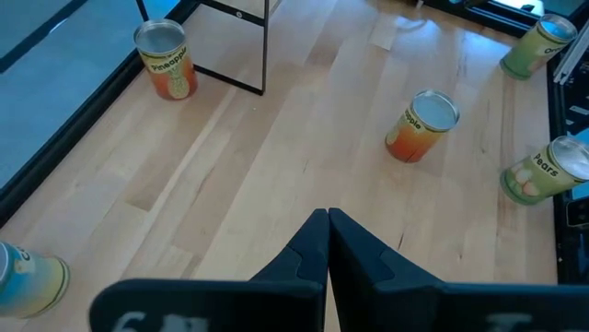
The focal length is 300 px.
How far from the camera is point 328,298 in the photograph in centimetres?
37.4

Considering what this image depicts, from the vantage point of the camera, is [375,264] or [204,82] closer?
[375,264]

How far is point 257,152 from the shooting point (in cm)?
45.4

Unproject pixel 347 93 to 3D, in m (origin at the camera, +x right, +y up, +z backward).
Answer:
(0.089, 0.133, -0.529)

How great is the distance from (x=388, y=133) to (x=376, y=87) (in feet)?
0.34

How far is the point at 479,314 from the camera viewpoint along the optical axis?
0.04 meters

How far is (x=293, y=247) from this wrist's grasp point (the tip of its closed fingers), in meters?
0.04

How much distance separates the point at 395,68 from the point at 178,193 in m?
0.45

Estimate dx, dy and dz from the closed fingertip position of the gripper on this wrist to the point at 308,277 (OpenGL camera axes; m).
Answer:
(-0.008, -0.002, 0.051)

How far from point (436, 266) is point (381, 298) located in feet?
1.35

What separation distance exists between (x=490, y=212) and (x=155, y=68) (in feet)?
1.78

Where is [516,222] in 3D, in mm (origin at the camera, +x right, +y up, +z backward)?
(340, -83, -456)

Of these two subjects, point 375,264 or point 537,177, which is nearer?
point 375,264

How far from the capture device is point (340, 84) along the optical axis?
0.54m

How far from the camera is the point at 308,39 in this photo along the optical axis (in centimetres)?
57.8

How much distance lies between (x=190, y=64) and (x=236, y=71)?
0.297 ft

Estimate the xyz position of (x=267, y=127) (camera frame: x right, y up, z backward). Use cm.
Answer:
(-4.7, 6.5, -47.6)

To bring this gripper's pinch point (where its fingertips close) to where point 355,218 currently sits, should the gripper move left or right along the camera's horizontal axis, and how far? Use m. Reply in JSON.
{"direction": "right", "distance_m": 0.074}

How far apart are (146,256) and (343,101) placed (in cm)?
38.1

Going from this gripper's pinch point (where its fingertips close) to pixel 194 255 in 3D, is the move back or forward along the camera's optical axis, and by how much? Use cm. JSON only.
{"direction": "forward", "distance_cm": 26.8}

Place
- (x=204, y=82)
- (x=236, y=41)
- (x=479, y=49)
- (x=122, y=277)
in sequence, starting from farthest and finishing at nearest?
1. (x=479, y=49)
2. (x=236, y=41)
3. (x=204, y=82)
4. (x=122, y=277)

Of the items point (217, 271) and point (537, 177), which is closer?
point (217, 271)

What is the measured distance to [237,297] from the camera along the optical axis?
35 mm

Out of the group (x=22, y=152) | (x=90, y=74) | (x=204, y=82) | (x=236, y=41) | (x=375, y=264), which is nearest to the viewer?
(x=375, y=264)

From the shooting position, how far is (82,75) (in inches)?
57.46

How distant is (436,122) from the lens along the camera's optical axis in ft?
1.31

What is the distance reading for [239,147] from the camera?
0.45 meters
